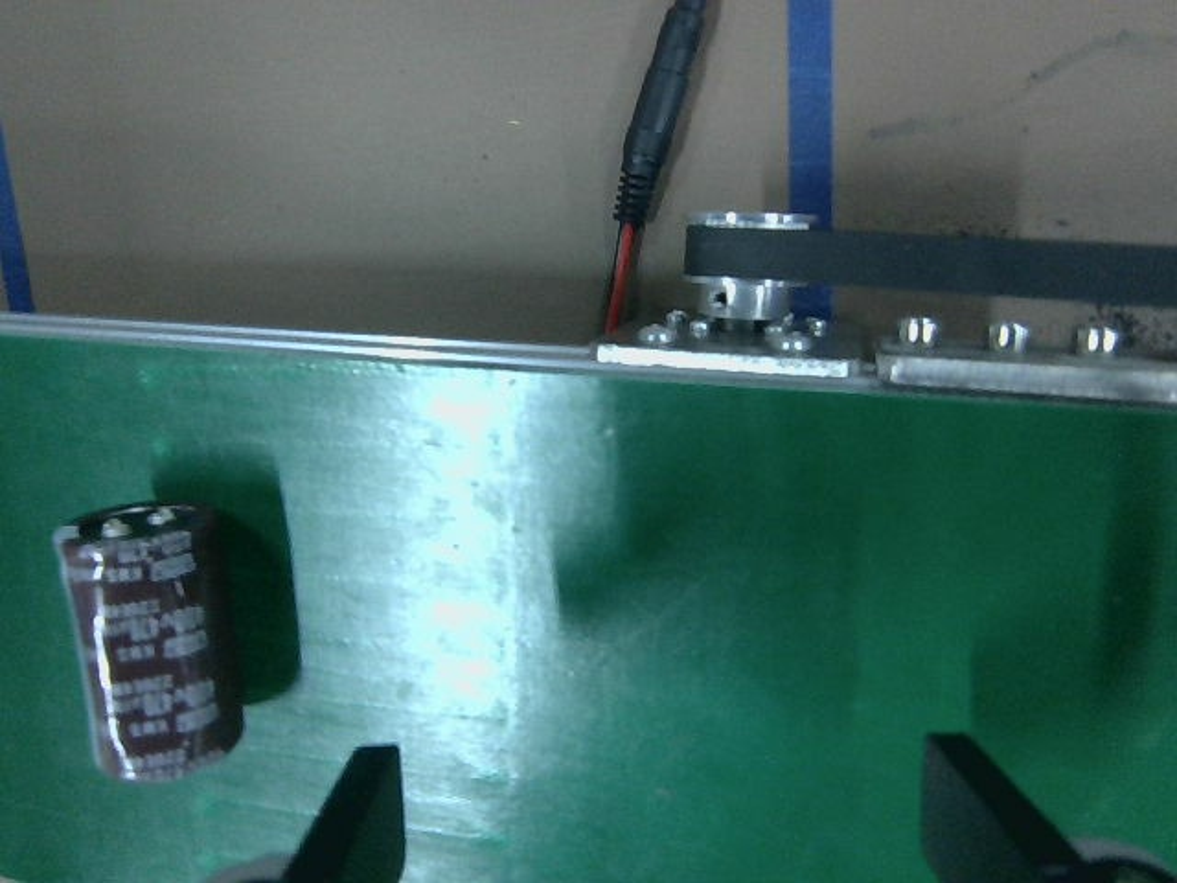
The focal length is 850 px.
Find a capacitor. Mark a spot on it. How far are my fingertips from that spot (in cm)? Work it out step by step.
Where the fingertips would meet: pixel (657, 755), depth: about 16.0 cm
Capacitor: pixel (140, 565), depth: about 16.9 cm
Forward = object depth - fingertip depth = 16.9 - 16.0 = 0.9 cm
Right of the fingertips: about -10.2 cm
Down from the fingertips: about -3.4 cm
Distance = sqrt(forward^2 + right^2 + down^2) = sqrt(0.9^2 + (-10.2)^2 + (-3.4)^2) = 10.8 cm
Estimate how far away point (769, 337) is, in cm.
16.2
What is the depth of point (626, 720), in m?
0.17
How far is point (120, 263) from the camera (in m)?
0.26
